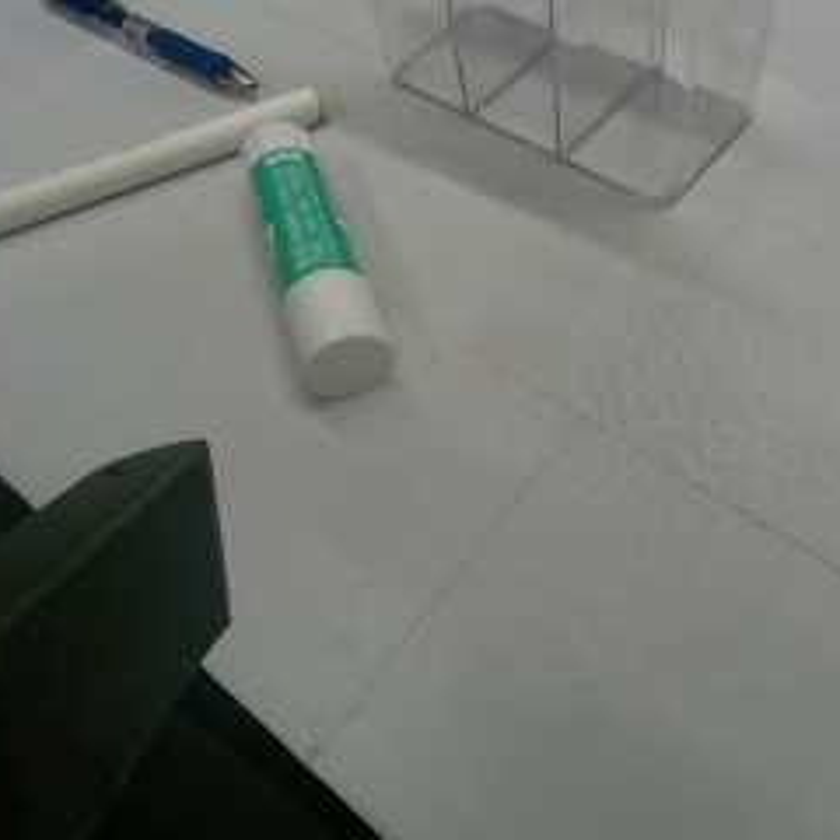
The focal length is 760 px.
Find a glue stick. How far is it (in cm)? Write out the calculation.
Pixel: (330, 309)
Endpoints: (276, 269), (347, 248)
Apparent size = √((347 − 276)² + (269 − 248)²) = 74 px
Actual size ≈ 2.1 cm
Distance from the camera = focal length × actual size / apparent size = 760 × 2.1 / 74 = 21.6 cm
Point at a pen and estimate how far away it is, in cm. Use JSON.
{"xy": [187, 54], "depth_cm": 29.8}
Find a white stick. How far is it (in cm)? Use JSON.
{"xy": [134, 166], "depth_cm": 26.5}
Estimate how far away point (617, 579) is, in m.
0.19
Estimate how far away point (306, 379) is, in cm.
20.7
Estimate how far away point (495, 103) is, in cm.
26.0
